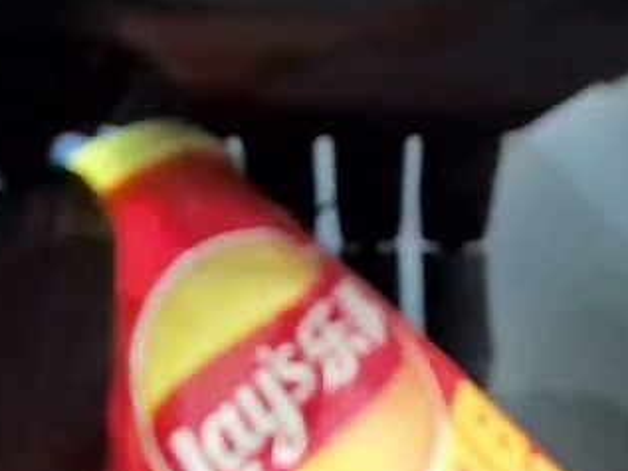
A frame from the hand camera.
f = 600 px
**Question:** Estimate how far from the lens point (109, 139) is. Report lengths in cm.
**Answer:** 8.4

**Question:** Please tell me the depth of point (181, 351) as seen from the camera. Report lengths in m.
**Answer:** 0.079

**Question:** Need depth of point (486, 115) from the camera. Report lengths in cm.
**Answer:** 7.4

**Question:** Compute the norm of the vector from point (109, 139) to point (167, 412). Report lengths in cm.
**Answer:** 3.8

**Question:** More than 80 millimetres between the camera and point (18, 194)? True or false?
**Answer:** false

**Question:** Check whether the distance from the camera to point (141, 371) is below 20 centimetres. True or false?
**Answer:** true

